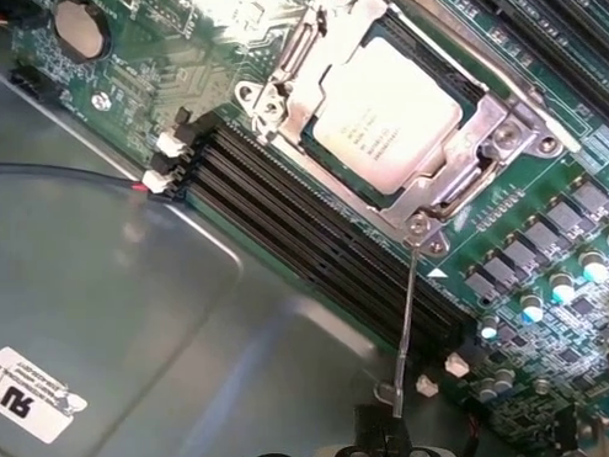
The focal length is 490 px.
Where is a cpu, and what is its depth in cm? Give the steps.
Position in the image: (385, 113)
Edges: (331, 71), (425, 155)
Span in the image = sqrt((425 - 331)^2 + (155 - 71)^2) = 126 px
Actual span ≈ 4.3 cm
Depth = focal length * actual span / span in the image = 490 * 4.3 / 126 = 16.7 cm
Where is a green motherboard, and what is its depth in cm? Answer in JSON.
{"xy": [564, 157], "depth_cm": 16.3}
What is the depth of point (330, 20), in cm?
15.5
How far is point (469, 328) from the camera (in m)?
0.21
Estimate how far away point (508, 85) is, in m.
0.15
